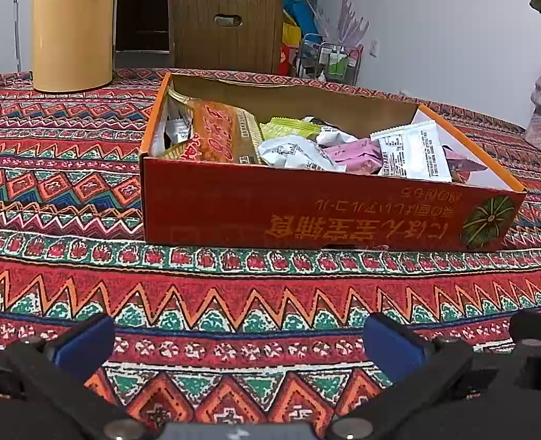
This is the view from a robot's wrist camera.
What is the range offset of pixel (340, 34) behind pixel (176, 192) in inches? Tell me briefly.

Pixel (340, 34) is farther by 81.8 inches.

Give me the depth of pixel (375, 295). In inches, please. Tell me briefly.

It's 10.4 inches away.

Pixel (340, 34) to pixel (250, 310), how far in inches? Tell me briefly.

It comes to 97.9 inches.

What's the distance from my viewpoint to pixel (59, 54) in inches? Tell me briefly.

That's 19.5 inches.

Okay, pixel (47, 367) versus pixel (22, 164): which one's closer to the camera? Tell me briefly.

pixel (47, 367)

Could you estimate how far pixel (250, 310) is from the camera in inches? Tell me briefly.

Estimated at 9.3 inches.

